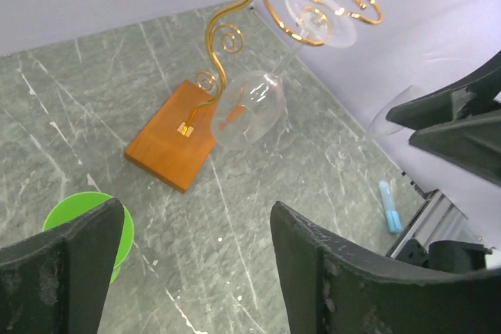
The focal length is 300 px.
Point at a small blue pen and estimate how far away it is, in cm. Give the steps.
Location: (394, 226)
Endpoints: (382, 180), (396, 233)
Span in pixels = √((396 − 382)² + (233 − 180)²) = 55 px
Real span ≈ 12.0 cm
Distance from the camera = focal length × real span ÷ span in pixels = 300 × 12.0 ÷ 55 = 65.5 cm
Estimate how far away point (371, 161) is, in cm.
69.5
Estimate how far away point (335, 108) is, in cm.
73.9
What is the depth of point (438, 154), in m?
0.24
